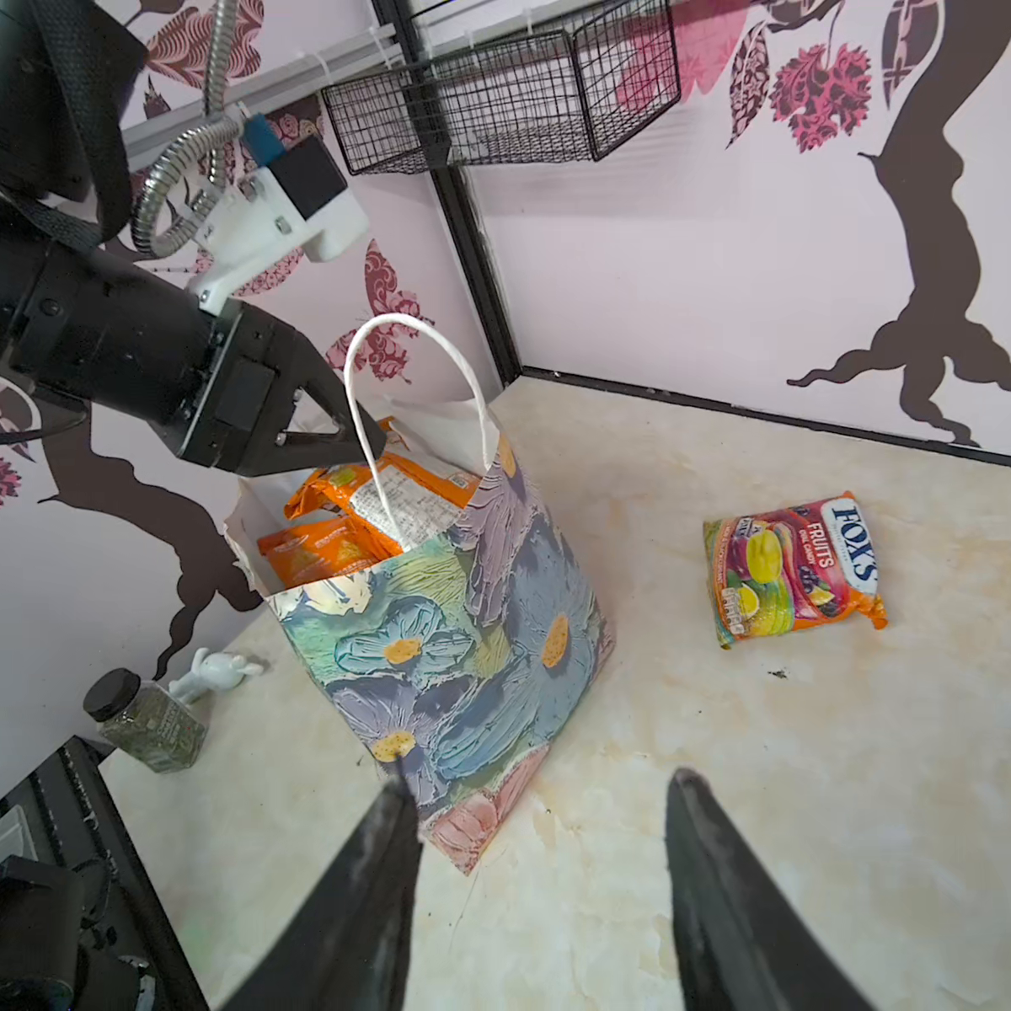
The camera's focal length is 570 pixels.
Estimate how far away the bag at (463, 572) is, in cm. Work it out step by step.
Actual span ≈ 16.5 cm
Edge pixels: (303, 660), (553, 523)
Span in the image = √((553 - 303)² + (660 - 523)²) = 285 px
Depth = focal length × actual span / span in the image = 570 × 16.5 / 285 = 33.0 cm
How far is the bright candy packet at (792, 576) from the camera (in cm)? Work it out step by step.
Actual span ≈ 10.7 cm
Edge pixels: (779, 510), (802, 627)
Span in the image = √((802 - 779)² + (627 - 510)²) = 119 px
Depth = focal length × actual span / span in the image = 570 × 10.7 / 119 = 51.3 cm
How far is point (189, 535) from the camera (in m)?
0.673
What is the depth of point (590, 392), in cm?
83.3
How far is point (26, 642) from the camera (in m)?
0.577
